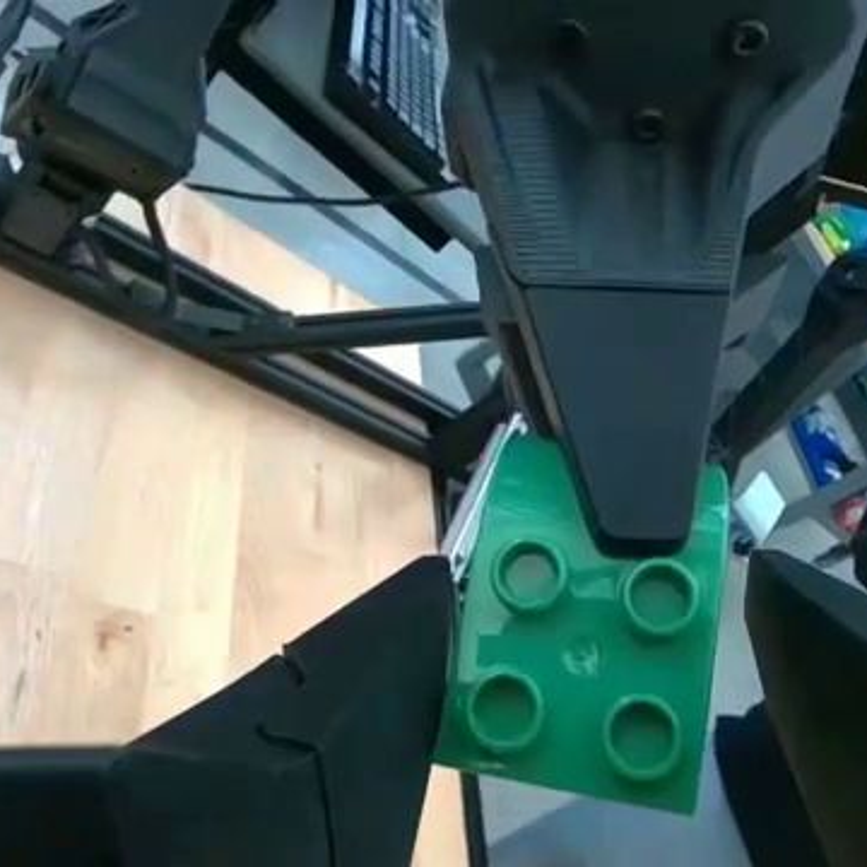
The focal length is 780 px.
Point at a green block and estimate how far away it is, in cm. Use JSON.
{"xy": [584, 653], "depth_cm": 9.7}
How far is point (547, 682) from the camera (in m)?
0.096
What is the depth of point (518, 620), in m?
0.099
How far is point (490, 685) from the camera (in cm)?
9.7
